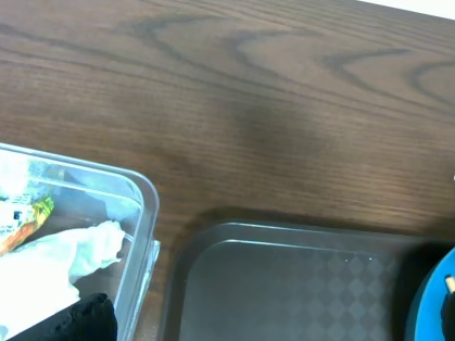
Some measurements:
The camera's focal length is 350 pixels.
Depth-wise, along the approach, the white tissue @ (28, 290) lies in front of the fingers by 10.3 cm.
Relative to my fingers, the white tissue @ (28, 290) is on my left.
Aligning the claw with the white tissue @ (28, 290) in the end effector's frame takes 16.1 cm left and 8.9 cm down.
